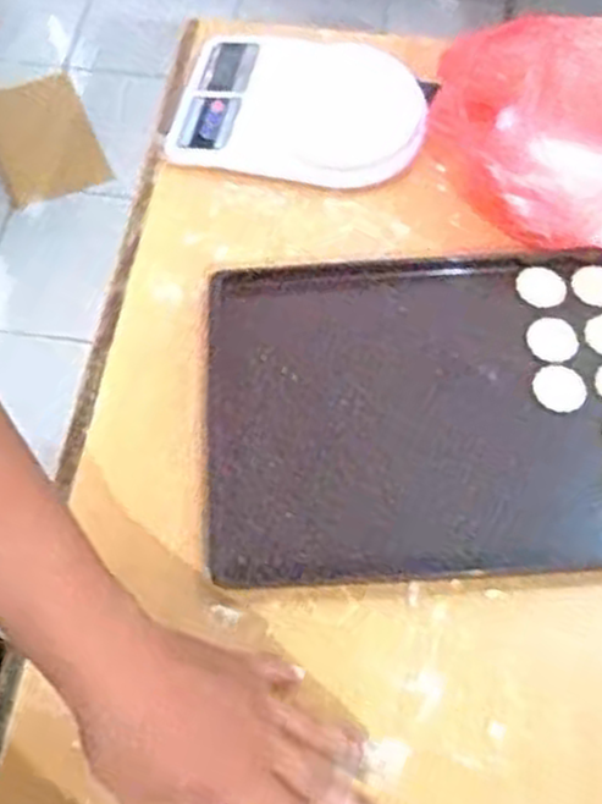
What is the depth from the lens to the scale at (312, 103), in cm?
80.6
